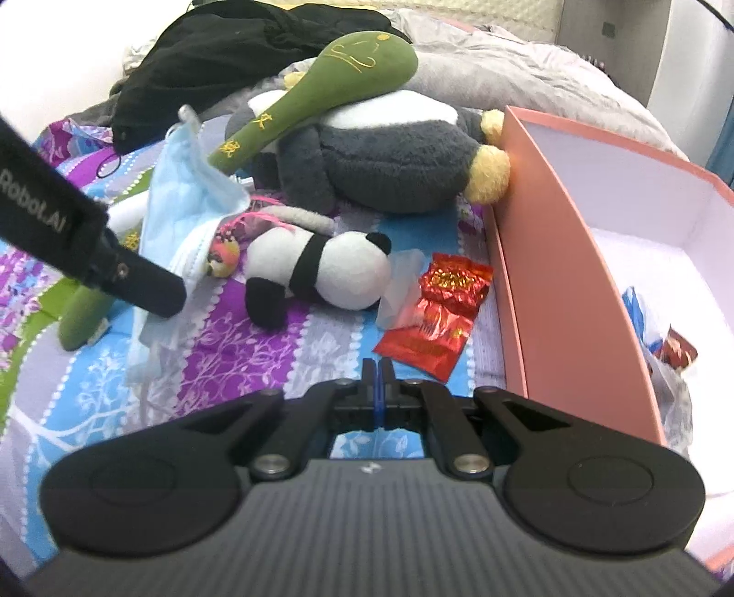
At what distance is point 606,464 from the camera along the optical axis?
0.155 feet

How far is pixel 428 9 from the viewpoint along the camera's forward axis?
1.286 m

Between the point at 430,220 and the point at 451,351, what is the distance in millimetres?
139

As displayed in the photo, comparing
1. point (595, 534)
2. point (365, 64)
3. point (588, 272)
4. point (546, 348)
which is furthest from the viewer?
point (365, 64)

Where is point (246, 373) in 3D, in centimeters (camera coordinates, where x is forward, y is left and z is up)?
(20.9, 8.3, -5.9)

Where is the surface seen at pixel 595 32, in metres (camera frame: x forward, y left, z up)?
(1.212, -1.265, 1.432)

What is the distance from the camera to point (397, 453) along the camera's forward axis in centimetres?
17.6

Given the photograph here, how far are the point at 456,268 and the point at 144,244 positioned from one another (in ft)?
0.740

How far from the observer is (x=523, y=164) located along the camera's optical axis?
0.218m

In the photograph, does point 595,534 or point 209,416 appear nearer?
point 595,534

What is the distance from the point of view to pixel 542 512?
0.040m

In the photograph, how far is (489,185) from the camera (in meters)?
0.239

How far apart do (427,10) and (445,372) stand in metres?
1.808

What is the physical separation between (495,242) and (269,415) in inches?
9.35

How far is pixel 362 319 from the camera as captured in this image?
0.248 metres

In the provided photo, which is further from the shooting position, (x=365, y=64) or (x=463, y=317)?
(x=365, y=64)

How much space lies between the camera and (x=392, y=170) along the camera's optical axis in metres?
0.249

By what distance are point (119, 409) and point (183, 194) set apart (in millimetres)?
159

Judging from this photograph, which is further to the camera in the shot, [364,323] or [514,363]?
[364,323]

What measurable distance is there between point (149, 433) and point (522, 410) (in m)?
0.089

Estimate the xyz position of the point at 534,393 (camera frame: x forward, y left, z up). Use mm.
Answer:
(162, -87, -59)

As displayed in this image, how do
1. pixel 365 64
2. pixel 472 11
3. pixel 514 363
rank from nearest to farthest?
pixel 514 363 → pixel 365 64 → pixel 472 11

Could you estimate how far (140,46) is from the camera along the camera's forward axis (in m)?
1.124
